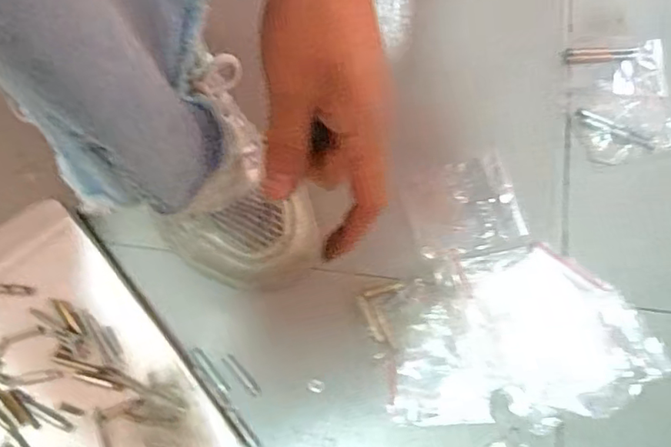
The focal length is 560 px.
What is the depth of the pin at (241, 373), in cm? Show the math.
Edges: (225, 355), (259, 395)
Actual size ≈ 3.7 cm
Size in pixels = √((259 − 225)² + (395 − 355)²) = 52 px
Depth = focal length × actual size / size in pixels = 560 × 3.7 / 52 = 39.8 cm
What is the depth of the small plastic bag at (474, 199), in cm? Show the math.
Edges: (408, 221), (515, 193)
Actual size ≈ 8.2 cm
Size in pixels = √((515 − 408)² + (221 − 193)²) = 111 px
Depth = focal length × actual size / size in pixels = 560 × 8.2 / 111 = 41.4 cm
